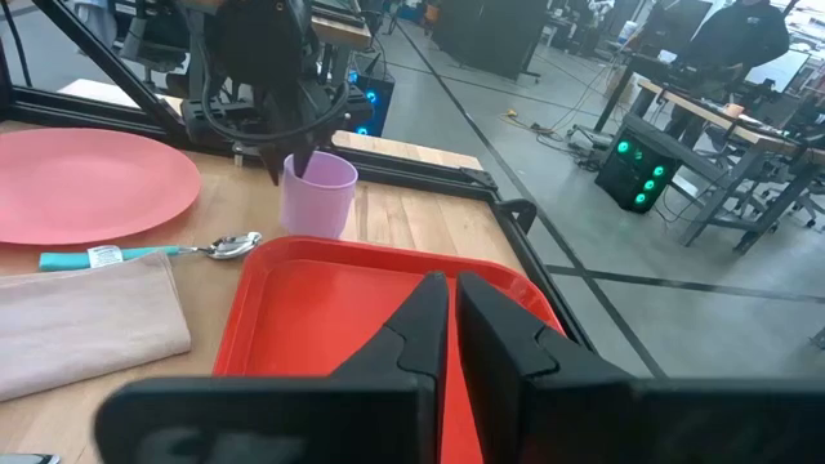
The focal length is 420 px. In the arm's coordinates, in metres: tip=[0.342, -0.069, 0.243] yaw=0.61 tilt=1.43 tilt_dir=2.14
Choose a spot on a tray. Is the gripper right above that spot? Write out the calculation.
Tray: at (322, 288)
Spot straight below the gripper: below the picture
Gap right in the picture ~ -0.049 m
Gap up in the picture ~ 0.283 m
Picture right, in the arm's axes = (cos(yaw), sin(yaw)) = (cos(0.61), sin(0.61)) = (0.820, 0.573)
Picture up, in the arm's axes = (-sin(yaw), cos(yaw)) = (-0.573, 0.820)
Move = gap right * picture right + gap up * picture up = -0.049 * (0.820, 0.573) + 0.283 * (-0.573, 0.820) = (-0.202, 0.204) m
Target = tip + move = (0.342, -0.069) + (-0.202, 0.204) = (0.140, 0.135) m
Distance to move = sqrt((-0.202)**2 + 0.204**2) = 0.287 m
Lined up (within 0.02 m)? 0.287 >= 0.02, so no
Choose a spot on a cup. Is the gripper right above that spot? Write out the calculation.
Cup: at (316, 193)
Spot straight below the gripper: below the picture
Gap right in the picture ~ -0.081 m
Gap up in the picture ~ 0.345 m
Picture right, in the arm's axes = (cos(yaw), sin(yaw)) = (cos(0.61), sin(0.61)) = (0.820, 0.573)
Picture up, in the arm's axes = (-sin(yaw), cos(yaw)) = (-0.573, 0.820)
Move = gap right * picture right + gap up * picture up = -0.081 * (0.820, 0.573) + 0.345 * (-0.573, 0.820) = (-0.264, 0.236) m
Target = tip + move = (0.342, -0.069) + (-0.264, 0.236) = (0.078, 0.167) m
Distance to move = sqrt((-0.264)**2 + 0.236**2) = 0.354 m
Lined up (within 0.02 m)? 0.354 >= 0.02, so no
